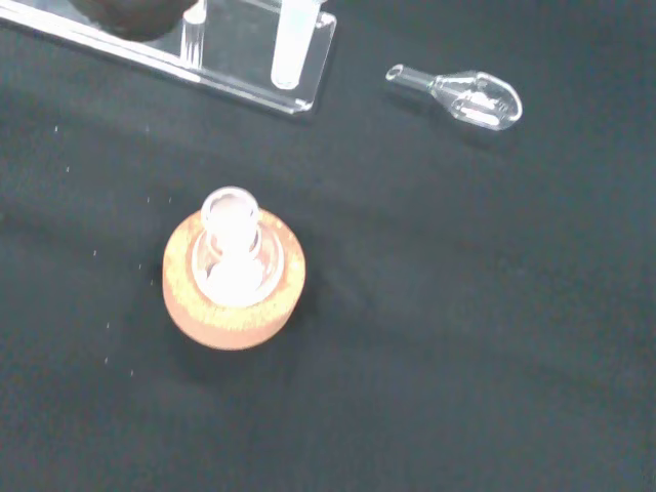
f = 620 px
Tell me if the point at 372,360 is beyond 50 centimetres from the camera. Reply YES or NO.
NO
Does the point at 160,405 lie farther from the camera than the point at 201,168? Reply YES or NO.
NO
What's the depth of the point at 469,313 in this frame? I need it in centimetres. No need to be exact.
41
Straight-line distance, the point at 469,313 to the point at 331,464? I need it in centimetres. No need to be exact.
13
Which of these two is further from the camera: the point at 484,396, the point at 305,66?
point at 305,66
